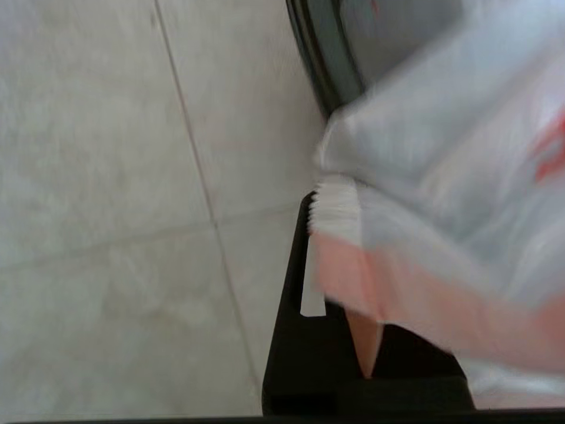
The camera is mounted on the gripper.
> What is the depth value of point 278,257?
0.398 metres.
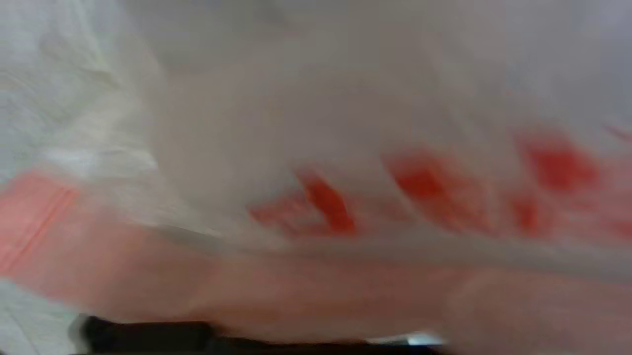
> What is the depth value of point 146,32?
0.305 metres.
